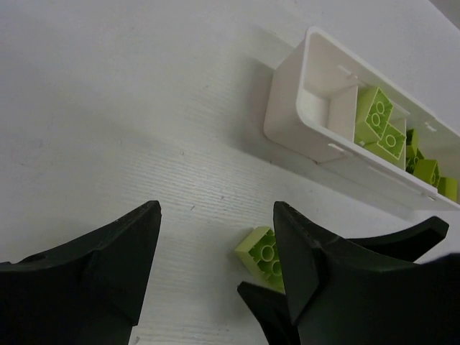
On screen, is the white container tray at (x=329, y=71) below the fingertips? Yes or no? No.
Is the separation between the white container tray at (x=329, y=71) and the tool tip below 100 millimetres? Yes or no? No.
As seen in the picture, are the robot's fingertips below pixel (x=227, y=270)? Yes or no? No.
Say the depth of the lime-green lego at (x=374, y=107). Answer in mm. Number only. 286
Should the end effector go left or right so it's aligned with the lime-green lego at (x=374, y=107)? right
